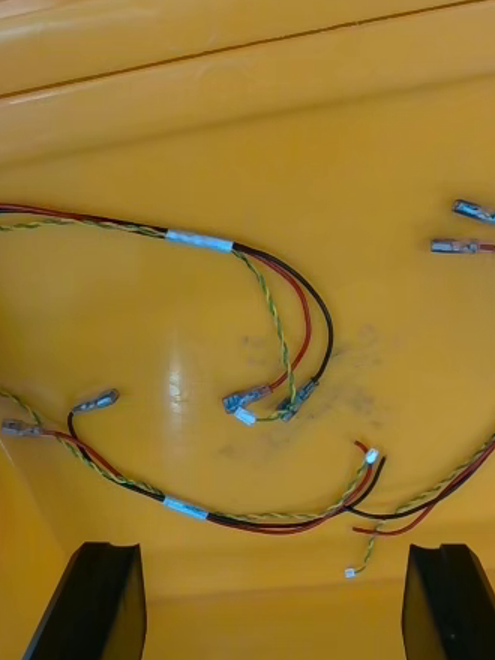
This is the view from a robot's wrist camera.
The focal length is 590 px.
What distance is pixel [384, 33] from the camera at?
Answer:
0.115 m
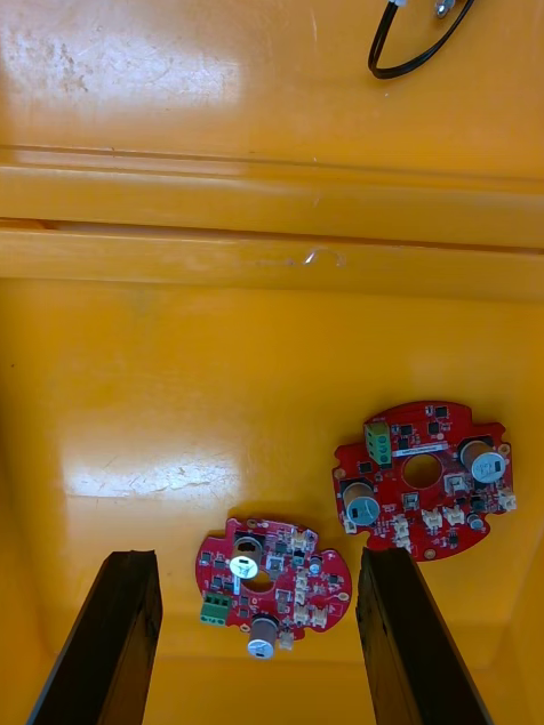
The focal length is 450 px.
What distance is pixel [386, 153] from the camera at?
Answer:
0.179 m
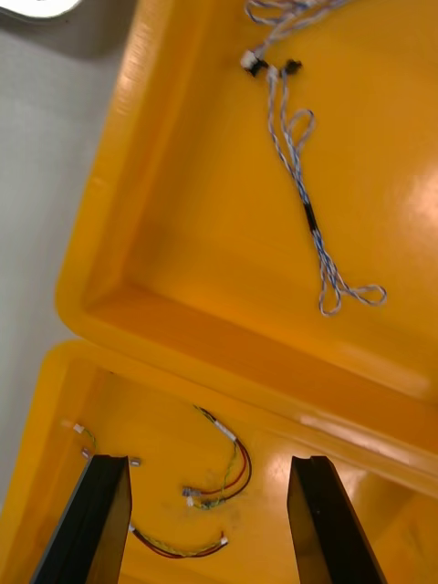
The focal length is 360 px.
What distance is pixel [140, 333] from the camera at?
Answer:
0.217 m
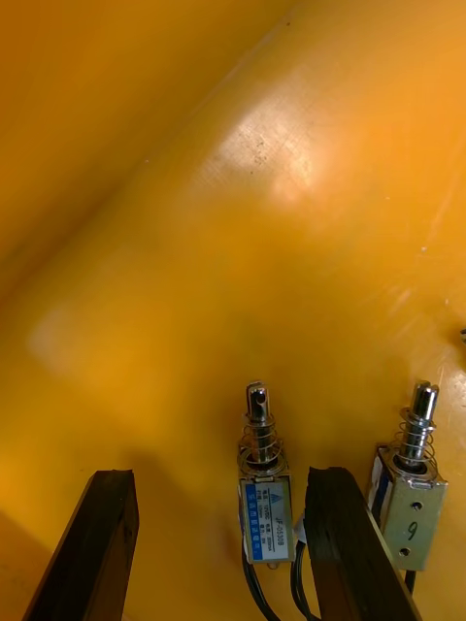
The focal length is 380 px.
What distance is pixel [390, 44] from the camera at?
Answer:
0.087 m
